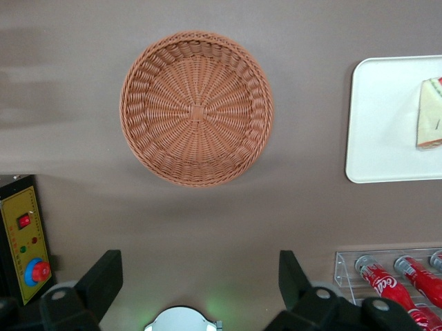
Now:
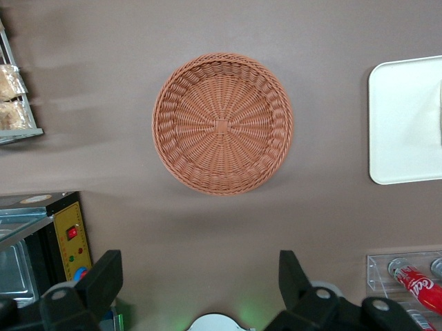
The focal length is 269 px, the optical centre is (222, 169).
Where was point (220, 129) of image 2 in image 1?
[195, 115]
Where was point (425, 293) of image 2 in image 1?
[388, 291]
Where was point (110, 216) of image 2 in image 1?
[70, 203]
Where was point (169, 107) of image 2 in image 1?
[140, 87]
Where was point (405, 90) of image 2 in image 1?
[387, 89]
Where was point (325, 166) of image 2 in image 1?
[302, 161]
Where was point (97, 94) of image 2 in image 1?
[57, 66]
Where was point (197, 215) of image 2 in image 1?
[166, 206]
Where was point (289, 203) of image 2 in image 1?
[264, 198]
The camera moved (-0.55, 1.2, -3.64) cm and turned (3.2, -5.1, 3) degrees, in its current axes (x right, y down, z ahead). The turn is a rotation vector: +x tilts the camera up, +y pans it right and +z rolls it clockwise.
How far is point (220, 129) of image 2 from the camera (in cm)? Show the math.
Same point in image 1: (195, 115)
Lens distortion: small
Corrected for the turn = (195, 115) rotated by (-3.2, 5.1, -3) degrees = (217, 132)
Parallax in x = 217 − 220 = -3 px, too small to triangulate
Depth by eye ≈ 59.9 cm
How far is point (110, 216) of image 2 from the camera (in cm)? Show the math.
Same point in image 1: (70, 203)
Lens distortion: small
Corrected for the turn = (70, 203) rotated by (-3.2, 5.1, -3) degrees = (101, 224)
Parallax in x = 101 − 110 = -9 px, too small to triangulate
Depth by eye ≈ 66.9 cm
